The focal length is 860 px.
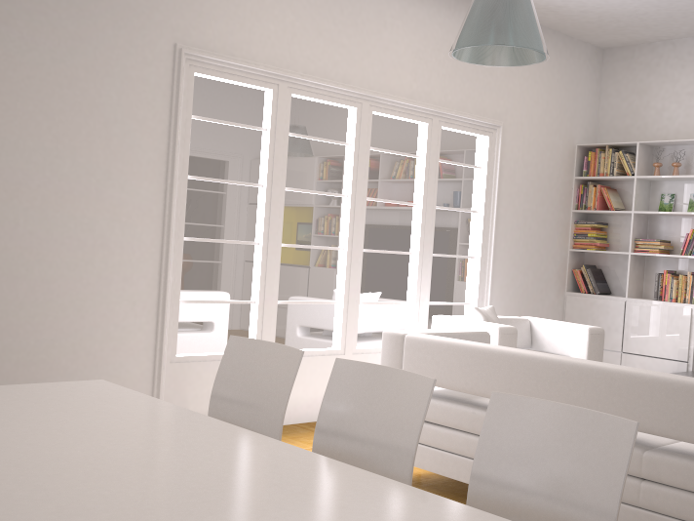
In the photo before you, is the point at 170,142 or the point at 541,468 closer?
the point at 541,468

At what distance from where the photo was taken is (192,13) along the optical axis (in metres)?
5.55

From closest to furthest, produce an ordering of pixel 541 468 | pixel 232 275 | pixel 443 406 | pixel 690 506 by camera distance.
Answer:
pixel 541 468
pixel 690 506
pixel 443 406
pixel 232 275

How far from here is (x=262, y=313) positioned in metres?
6.08

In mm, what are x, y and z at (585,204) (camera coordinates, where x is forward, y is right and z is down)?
(8529, 2360, -555)

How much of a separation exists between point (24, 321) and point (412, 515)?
3.58 meters

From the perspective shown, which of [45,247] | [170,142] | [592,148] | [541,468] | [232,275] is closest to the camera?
[541,468]

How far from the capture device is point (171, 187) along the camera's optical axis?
18.1 ft

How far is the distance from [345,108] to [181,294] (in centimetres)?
194

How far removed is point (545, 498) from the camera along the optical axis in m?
2.35

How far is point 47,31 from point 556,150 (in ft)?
16.5

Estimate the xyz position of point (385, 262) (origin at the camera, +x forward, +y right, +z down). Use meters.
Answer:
(6.92, 0.31, 0.02)

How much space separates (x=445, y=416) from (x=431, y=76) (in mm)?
3382

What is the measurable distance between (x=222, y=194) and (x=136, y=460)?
3.70 metres

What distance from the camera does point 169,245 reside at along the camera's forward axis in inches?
216

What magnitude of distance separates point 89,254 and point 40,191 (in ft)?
1.53

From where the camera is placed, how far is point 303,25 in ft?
20.2

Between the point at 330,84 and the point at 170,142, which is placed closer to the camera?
the point at 170,142

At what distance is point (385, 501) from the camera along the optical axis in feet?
6.78

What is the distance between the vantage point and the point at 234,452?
2.45 m

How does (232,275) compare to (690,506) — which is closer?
(690,506)

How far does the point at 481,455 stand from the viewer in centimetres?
251

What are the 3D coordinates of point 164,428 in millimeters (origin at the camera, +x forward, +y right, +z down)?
(2687, -567, 522)
